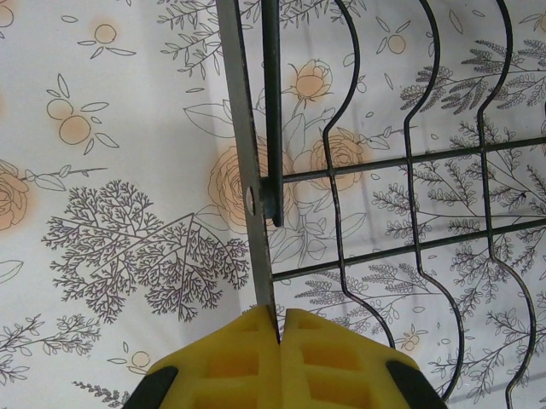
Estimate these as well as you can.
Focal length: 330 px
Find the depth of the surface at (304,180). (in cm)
15.5 centimeters
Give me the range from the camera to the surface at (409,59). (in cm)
16.2 centimeters
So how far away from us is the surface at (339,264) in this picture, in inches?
6.2 inches
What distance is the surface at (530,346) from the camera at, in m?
0.178 meters
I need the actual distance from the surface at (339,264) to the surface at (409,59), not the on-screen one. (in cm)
10.6 centimeters
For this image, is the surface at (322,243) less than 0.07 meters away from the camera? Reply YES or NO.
NO
